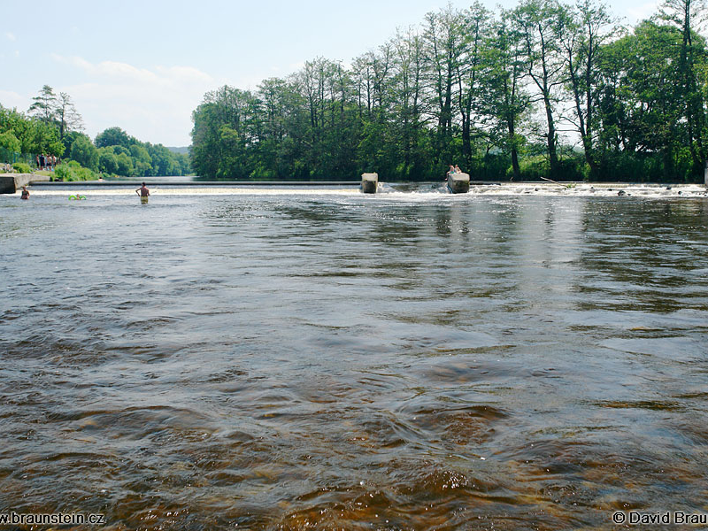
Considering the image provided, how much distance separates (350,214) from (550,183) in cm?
2576

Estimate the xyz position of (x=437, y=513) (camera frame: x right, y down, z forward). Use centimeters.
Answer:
(40, 119, 271)

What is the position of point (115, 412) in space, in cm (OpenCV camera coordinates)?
(-161, 100, 386)

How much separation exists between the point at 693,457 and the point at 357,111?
69619 millimetres

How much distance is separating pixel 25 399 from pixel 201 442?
1597 mm

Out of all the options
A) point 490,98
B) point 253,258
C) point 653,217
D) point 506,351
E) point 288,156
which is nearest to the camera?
point 506,351

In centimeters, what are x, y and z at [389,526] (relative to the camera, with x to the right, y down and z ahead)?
(17, 120, 262)

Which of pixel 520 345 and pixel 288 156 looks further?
pixel 288 156

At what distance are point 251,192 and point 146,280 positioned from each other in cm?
3440

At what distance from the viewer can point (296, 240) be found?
14.7 meters

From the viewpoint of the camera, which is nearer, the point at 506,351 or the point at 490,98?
the point at 506,351

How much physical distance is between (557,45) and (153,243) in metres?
48.0

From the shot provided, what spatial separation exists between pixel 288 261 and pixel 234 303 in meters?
3.77

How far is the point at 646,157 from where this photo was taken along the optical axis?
4713cm

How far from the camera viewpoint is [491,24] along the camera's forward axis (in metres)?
55.7

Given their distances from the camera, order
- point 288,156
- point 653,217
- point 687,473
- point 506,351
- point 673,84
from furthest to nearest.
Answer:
point 288,156 → point 673,84 → point 653,217 → point 506,351 → point 687,473

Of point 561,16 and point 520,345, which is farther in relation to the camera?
point 561,16

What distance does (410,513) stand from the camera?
2.71 m

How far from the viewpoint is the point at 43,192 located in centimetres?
4242

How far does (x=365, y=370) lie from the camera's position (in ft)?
15.4

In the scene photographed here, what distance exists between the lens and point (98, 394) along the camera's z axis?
4211 mm

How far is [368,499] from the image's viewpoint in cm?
281

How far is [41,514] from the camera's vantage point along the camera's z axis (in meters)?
2.72
